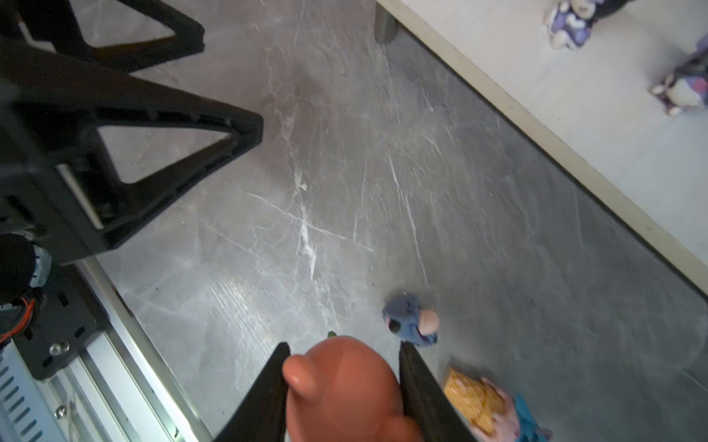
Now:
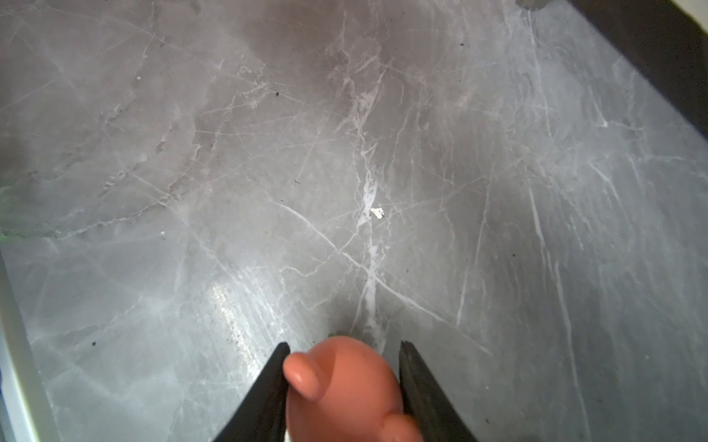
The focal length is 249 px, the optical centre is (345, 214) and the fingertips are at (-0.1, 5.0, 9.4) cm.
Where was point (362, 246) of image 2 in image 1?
[297, 207]
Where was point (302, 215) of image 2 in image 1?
[260, 197]
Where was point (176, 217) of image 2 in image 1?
[188, 212]
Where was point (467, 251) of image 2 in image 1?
[356, 198]
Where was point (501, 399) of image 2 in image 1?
[379, 272]
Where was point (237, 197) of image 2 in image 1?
[221, 194]
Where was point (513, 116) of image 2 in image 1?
[377, 114]
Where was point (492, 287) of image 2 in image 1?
[371, 215]
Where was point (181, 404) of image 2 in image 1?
[211, 309]
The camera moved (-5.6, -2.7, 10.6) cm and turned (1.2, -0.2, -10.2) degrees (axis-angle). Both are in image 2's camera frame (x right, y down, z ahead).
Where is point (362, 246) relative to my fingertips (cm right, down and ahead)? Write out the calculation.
In image 1: (297, 207)
Lens distortion: small
Corrected for the turn = (297, 207) rotated by (-1.2, 0.2, 10.2) degrees = (299, 204)
Disparity in x = 299 - 362 = -63 px
Pixels from centre = 299 - 345 = -46 px
Depth = (focal length · move right - pixels from centre · move ahead) / disparity = (249 · (-5.6) - (-46) · 10.6) / (-63) = (-1394.4 - (-487.6)) / (-63) = -906.8 / (-63) = 14.4 cm
Right of the camera = (x - centre x) · depth / focal length = (362 - 345) · 14.4 / 249 = 1.0 cm
Down from the camera = (y - centre y) · depth / focal length = (246 - 214) · 14.4 / 249 = 1.9 cm
Offset = (right, down, depth) - fingertips = (1.0, 1.9, 14.4) - (-0.1, 5.0, 9.4) = (1.1, -3.1, 5.0) cm
Between the fingers? no
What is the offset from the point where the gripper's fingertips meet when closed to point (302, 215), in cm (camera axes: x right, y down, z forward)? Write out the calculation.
In image 1: (260, 197)
Lens distortion: small
Corrected for the turn = (260, 197) rotated by (-1.2, 0.2, 10.2) degrees = (265, 188)
Disparity in x = 265 - 302 = -37 px
Pixels from centre = 265 - 345 = -80 px
Depth = (focal length · move right - pixels from centre · move ahead) / disparity = (249 · (-5.6) - (-80) · 10.6) / (-37) = (-1394.4 - (-848)) / (-37) = -546.4 / (-37) = 14.8 cm
Right of the camera = (x - centre x) · depth / focal length = (302 - 345) · 14.8 / 249 = -2.6 cm
Down from the camera = (y - centre y) · depth / focal length = (215 - 214) · 14.8 / 249 = 0.1 cm
Offset = (right, down, depth) - fingertips = (-2.6, 0.1, 14.8) - (-0.1, 5.0, 9.4) = (-2.5, -4.9, 5.4) cm
Between the fingers? no
